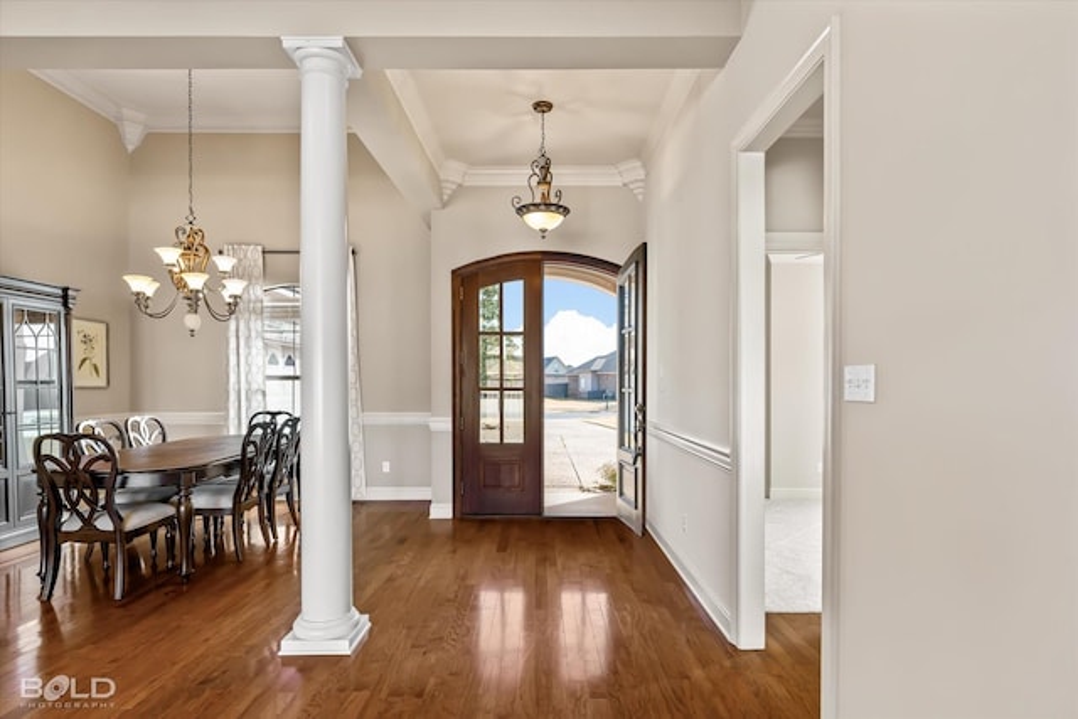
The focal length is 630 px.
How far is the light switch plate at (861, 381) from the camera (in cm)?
180.3
